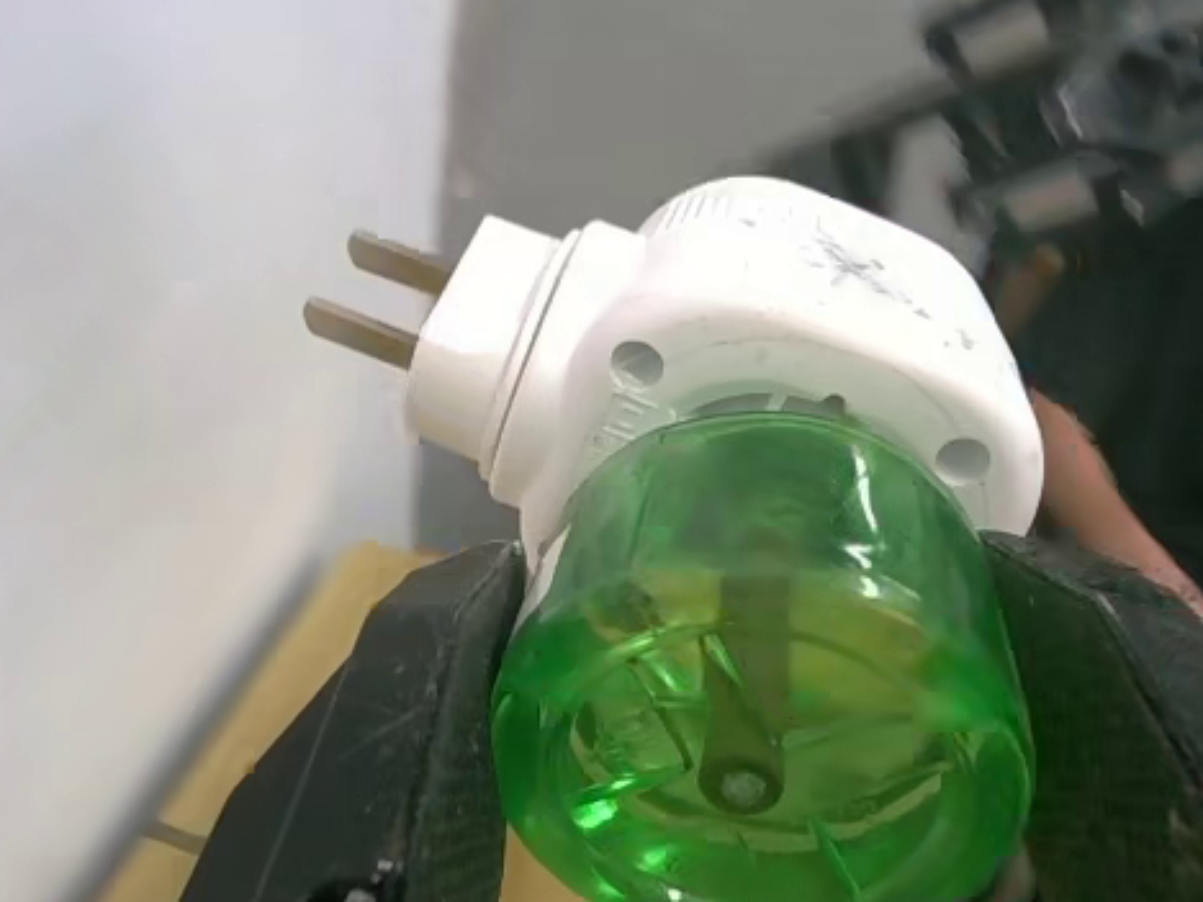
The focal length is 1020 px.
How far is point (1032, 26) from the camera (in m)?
0.18
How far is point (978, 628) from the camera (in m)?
0.08
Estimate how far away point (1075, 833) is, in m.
0.07
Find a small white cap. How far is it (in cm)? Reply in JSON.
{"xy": [469, 337], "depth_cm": 10.5}
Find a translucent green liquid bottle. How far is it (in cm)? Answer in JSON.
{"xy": [764, 743], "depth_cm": 7.9}
